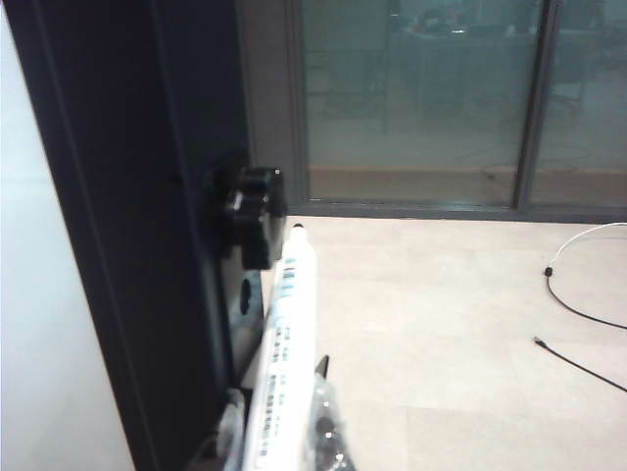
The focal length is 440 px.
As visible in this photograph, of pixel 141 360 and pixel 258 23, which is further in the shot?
pixel 258 23

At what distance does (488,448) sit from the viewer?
3.339ft

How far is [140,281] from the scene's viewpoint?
0.088m

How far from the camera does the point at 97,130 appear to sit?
0.075 meters

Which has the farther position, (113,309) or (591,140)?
(591,140)

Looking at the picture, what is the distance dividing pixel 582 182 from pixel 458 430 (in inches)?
49.52

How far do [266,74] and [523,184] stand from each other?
1.081 metres

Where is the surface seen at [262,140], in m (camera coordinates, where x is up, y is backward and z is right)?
(0.347, -1.656, -0.212)

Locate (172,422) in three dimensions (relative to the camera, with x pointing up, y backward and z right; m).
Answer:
(-0.044, -0.104, -0.034)

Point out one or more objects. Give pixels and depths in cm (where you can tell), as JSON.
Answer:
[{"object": "black knob", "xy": [252, 209], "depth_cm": 8.9}, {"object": "pen", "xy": [286, 363]}]

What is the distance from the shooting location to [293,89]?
1.578m

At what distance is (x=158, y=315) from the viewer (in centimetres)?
9.1

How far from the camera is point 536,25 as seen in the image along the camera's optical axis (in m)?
1.527

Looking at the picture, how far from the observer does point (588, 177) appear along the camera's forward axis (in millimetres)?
1807

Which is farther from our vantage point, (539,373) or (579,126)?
(579,126)

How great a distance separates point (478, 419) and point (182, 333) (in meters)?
1.151

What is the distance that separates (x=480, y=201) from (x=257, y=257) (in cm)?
185.2

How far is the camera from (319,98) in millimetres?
1606
